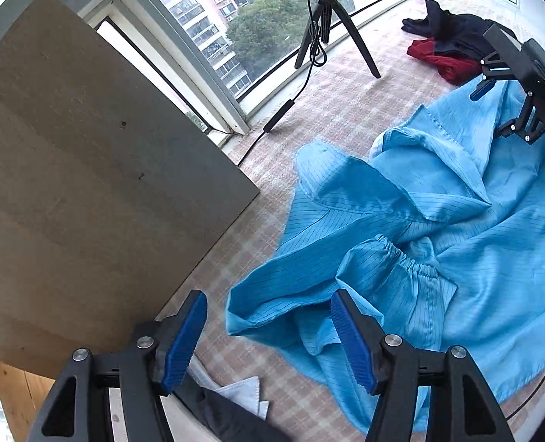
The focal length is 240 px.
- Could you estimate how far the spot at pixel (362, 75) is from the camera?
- Its depth is about 0.373 m.
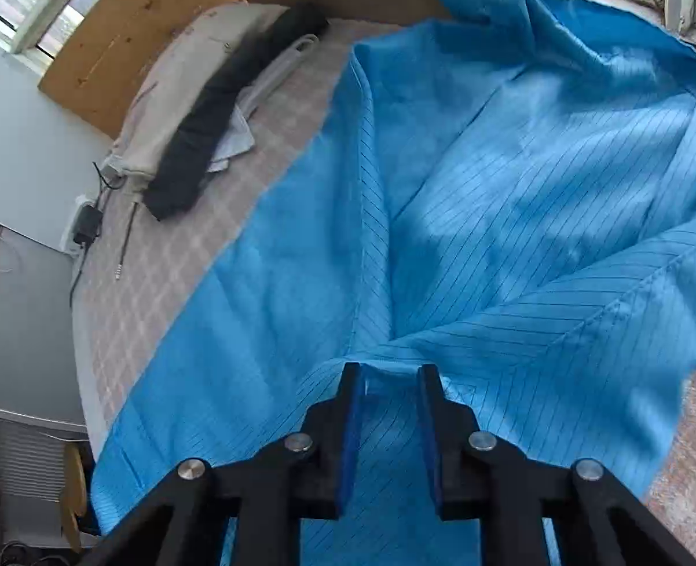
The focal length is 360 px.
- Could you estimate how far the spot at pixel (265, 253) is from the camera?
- Its depth is about 0.193 m.
